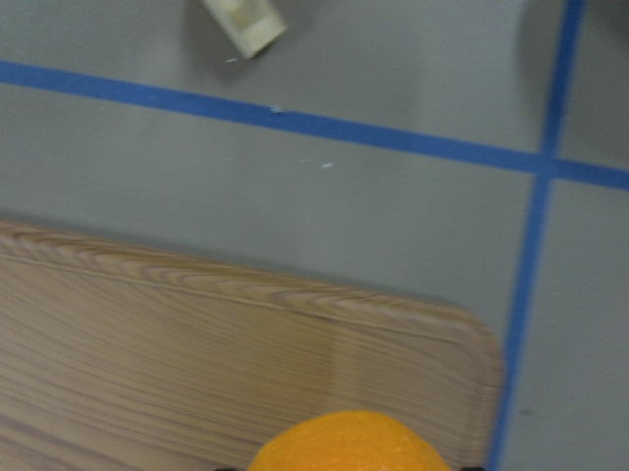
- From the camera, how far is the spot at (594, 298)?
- 23.2 cm
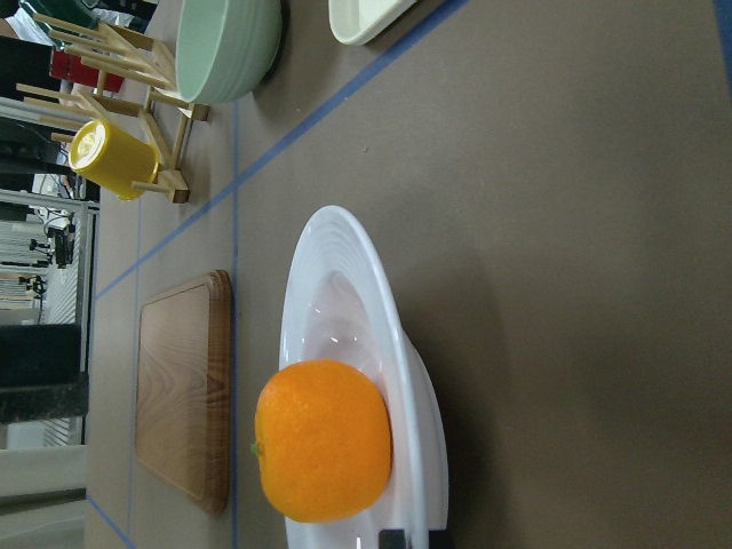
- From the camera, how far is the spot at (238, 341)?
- 45.5 cm
